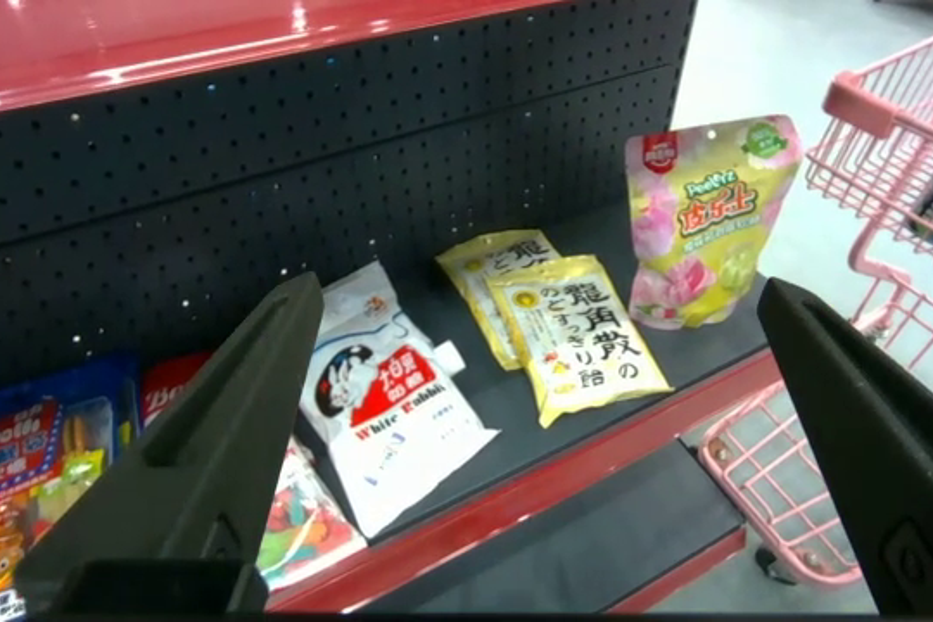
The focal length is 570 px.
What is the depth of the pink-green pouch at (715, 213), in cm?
57.3
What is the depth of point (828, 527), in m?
0.92
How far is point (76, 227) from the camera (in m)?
0.47
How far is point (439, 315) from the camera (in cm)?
60.0
